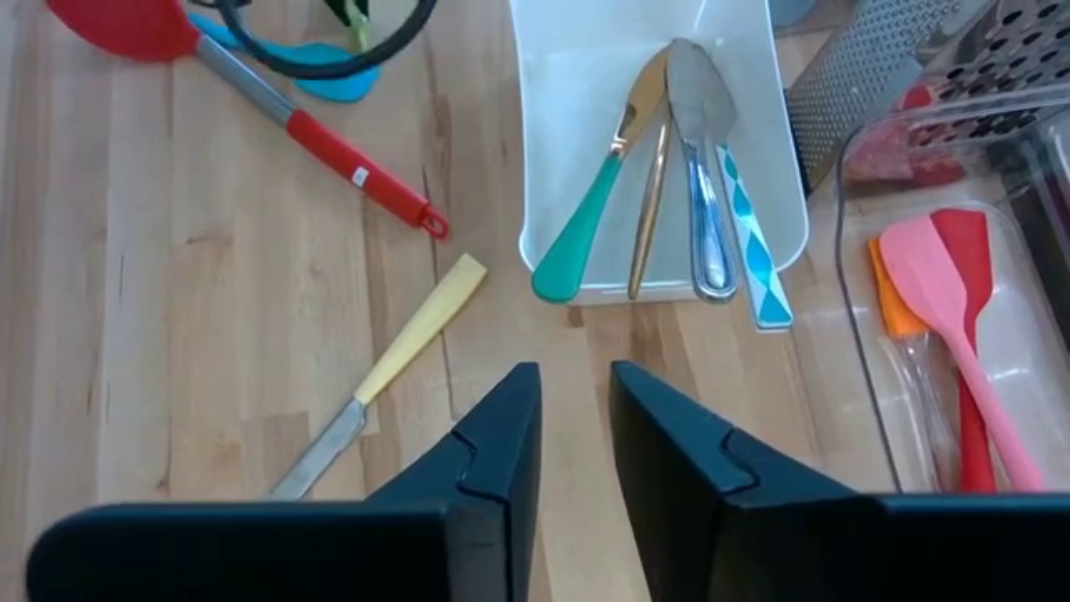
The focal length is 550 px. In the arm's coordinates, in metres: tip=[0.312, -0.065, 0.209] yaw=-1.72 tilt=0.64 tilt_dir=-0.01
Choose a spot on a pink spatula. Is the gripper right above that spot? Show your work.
Pink spatula: at (920, 265)
Where the gripper would land: (589, 428)
Error right in the picture ≈ 0.195 m
Error up in the picture ≈ 0.091 m
Picture right, in the arm's axes = (cos(yaw), sin(yaw)) = (cos(-1.72), sin(-1.72)) = (-0.149, -0.989)
Picture up, in the arm's axes = (-sin(yaw), cos(yaw)) = (0.989, -0.149)
Move = error right * picture right + error up * picture up = 0.195 * (-0.149, -0.989) + 0.091 * (0.989, -0.149) = (0.061, -0.206) m
Goal = tip + move = (0.312, -0.065) + (0.061, -0.206) = (0.373, -0.271) m
Distance to move = sqrt(0.061^2 + (-0.206)^2) = 0.215 m
Lined up (within 0.02 m)? 0.215 >= 0.02, so no
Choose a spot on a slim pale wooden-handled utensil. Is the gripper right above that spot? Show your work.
Slim pale wooden-handled utensil: at (458, 285)
Where the gripper would land: (589, 428)
Error right in the picture ≈ -0.076 m
Error up in the picture ≈ 0.084 m
Picture right, in the arm's axes = (cos(yaw), sin(yaw)) = (cos(-1.72), sin(-1.72)) = (-0.149, -0.989)
Picture up, in the arm's axes = (-sin(yaw), cos(yaw)) = (0.989, -0.149)
Move = error right * picture right + error up * picture up = -0.076 * (-0.149, -0.989) + 0.084 * (0.989, -0.149) = (0.094, 0.063) m
Goal = tip + move = (0.312, -0.065) + (0.094, 0.063) = (0.406, -0.002) m
Distance to move = sqrt(0.094^2 + 0.063^2) = 0.113 m
Lined up (within 0.02 m)? 0.113 >= 0.02, so no
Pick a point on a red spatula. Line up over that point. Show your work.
Red spatula: at (142, 30)
Where the gripper would land: (589, 428)
Error right in the picture ≈ -0.304 m
Error up in the picture ≈ 0.270 m
Picture right, in the arm's axes = (cos(yaw), sin(yaw)) = (cos(-1.72), sin(-1.72)) = (-0.149, -0.989)
Picture up, in the arm's axes = (-sin(yaw), cos(yaw)) = (0.989, -0.149)
Move = error right * picture right + error up * picture up = -0.304 * (-0.149, -0.989) + 0.270 * (0.989, -0.149) = (0.312, 0.260) m
Goal = tip + move = (0.312, -0.065) + (0.312, 0.260) = (0.624, 0.195) m
Distance to move = sqrt(0.312^2 + 0.260^2) = 0.406 m
Lined up before the move (within 0.02 m)? 0.406 >= 0.02, so no
